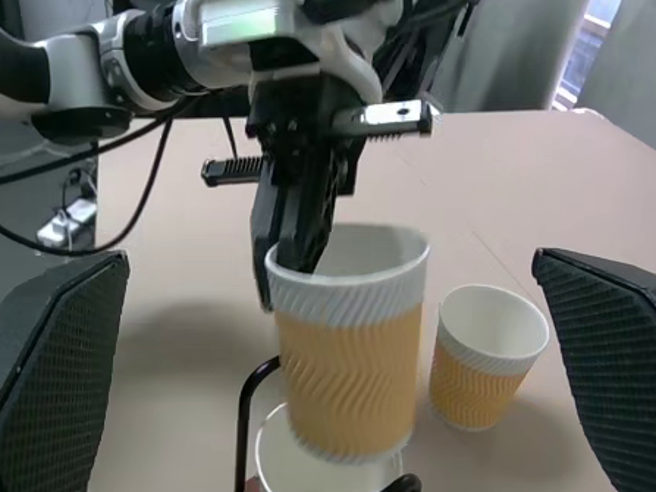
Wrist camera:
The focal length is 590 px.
depth to the cup at [492, 337] (centimetres) = 40
the cup at [492, 337] longest dimension (centimetres) = 10
estimated width of the cup at [492, 337] (centimetres) = 6
